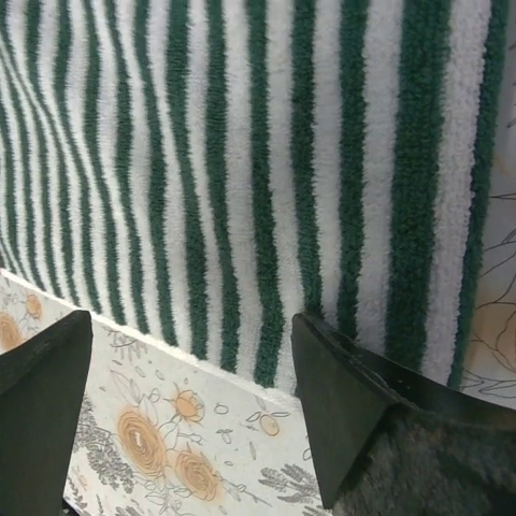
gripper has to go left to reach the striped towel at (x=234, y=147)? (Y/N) N
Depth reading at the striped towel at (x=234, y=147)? around 15.8cm
